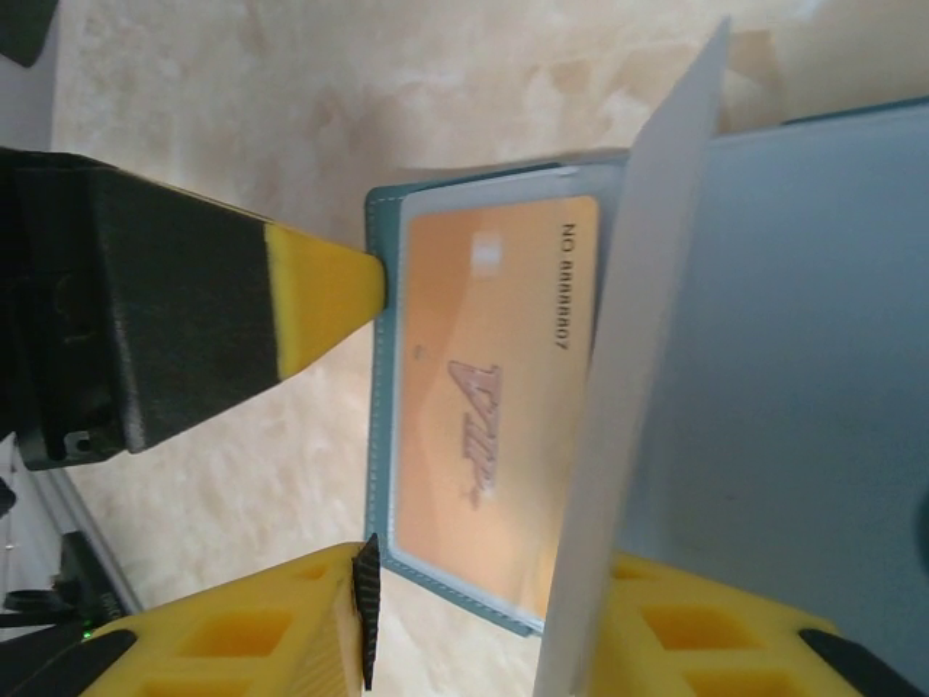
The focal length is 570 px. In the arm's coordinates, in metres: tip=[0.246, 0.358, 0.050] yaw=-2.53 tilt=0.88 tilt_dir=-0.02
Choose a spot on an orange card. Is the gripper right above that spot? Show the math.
Orange card: pixel (486, 392)
Where the gripper would land: (564, 534)
Error right in the image: about -0.020 m
Error up in the image: about 0.027 m
Image right, in the arm's axes = (cos(yaw), sin(yaw)) = (cos(-2.53), sin(-2.53)) = (-0.819, -0.574)
Image up, in the arm's axes = (-sin(yaw), cos(yaw)) = (0.574, -0.819)
Move = error right * image right + error up * image up = -0.020 * (-0.819, -0.574) + 0.027 * (0.574, -0.819) = (0.032, -0.011) m
Goal = tip + move = (0.246, 0.358) + (0.032, -0.011) = (0.278, 0.347) m
Distance to move = sqrt(0.032^2 + (-0.011)^2) = 0.034 m
Lined up (within 0.02 m)? 0.034 >= 0.02, so no
